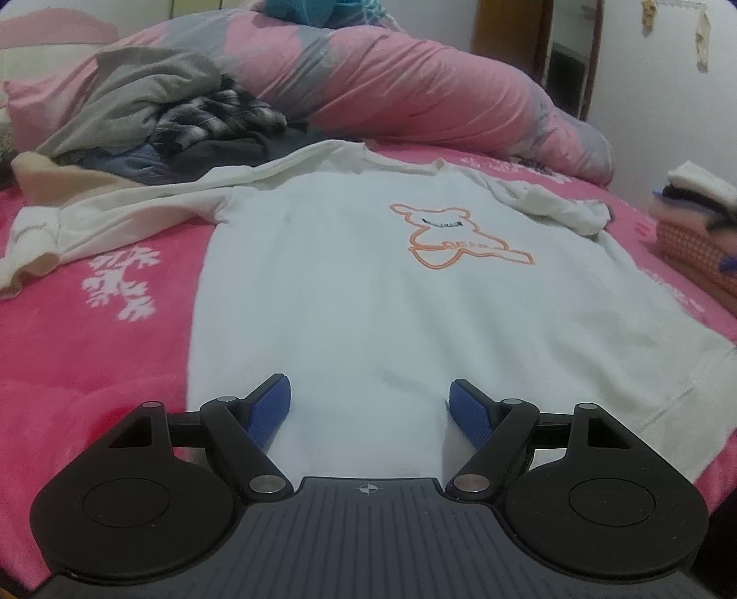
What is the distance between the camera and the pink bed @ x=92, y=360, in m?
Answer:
0.142 m
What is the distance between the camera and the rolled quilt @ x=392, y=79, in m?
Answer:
0.590 m
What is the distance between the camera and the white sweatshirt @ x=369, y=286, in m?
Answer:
0.237 m
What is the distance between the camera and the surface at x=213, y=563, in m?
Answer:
0.038 m
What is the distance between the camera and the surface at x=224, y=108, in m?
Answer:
0.396 m
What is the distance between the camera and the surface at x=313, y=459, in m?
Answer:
0.122 m
